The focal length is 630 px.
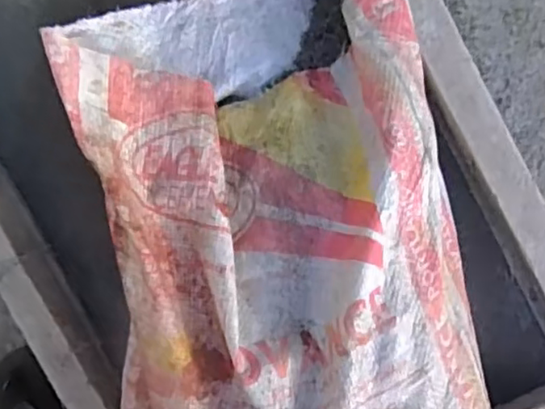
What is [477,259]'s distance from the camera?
65.1 cm

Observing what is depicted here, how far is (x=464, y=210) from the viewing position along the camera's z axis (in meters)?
0.638

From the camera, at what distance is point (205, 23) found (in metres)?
0.608

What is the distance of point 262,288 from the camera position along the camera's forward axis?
1.813 ft

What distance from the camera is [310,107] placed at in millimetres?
584

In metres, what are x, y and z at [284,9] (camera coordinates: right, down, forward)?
(0.012, -0.190, 0.620)

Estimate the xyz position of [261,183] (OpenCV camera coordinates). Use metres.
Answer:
(-0.010, -0.019, 0.573)

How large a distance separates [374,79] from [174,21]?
0.667 feet

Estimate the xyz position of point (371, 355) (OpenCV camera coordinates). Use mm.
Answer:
(82, 125, 509)

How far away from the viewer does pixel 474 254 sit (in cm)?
64.9

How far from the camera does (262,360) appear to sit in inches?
20.15

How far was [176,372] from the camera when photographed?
50.9 centimetres

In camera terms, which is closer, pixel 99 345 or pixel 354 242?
pixel 354 242

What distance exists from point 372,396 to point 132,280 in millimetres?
221

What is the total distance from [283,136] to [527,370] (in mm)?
375

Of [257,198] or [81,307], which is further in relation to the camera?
[81,307]

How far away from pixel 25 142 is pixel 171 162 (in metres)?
0.235

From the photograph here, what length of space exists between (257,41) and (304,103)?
3.16 inches

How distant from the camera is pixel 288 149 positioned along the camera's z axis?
1.894 feet

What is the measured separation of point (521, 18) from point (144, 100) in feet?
1.284
